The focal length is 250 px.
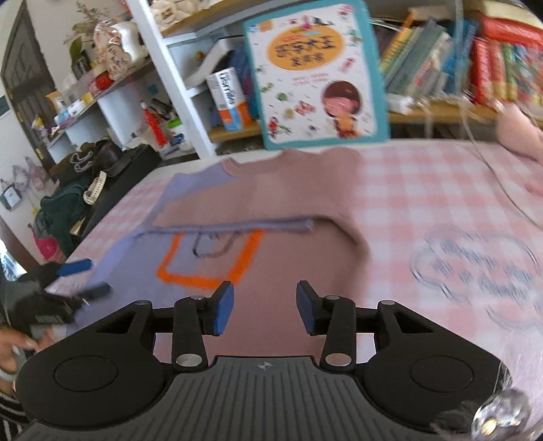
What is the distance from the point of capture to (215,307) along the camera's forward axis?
0.090 metres

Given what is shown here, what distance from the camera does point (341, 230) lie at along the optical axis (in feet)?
0.855

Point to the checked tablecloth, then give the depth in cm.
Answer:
(424,189), 27.1 cm

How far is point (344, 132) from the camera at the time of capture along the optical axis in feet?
1.351

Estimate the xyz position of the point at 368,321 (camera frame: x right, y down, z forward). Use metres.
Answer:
(0.039, 0.035, 0.084)

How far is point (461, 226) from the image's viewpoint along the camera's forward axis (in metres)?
0.211

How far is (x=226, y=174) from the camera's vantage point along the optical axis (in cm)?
44.1

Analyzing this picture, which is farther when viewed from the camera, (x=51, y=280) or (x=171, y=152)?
(x=171, y=152)

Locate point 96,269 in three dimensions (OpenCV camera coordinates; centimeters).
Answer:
(-27.2, 6.9, 34.6)

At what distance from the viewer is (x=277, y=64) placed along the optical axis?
1.328 ft

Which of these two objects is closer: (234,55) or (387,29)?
(387,29)

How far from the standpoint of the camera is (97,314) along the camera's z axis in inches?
10.85

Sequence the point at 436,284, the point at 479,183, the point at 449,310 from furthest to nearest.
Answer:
the point at 479,183, the point at 436,284, the point at 449,310

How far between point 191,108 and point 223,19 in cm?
23.7

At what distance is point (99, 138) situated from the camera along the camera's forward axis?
0.997 metres

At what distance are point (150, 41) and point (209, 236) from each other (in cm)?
45.6

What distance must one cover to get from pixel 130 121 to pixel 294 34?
2.276 ft

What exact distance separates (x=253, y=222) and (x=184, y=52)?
20.17 inches
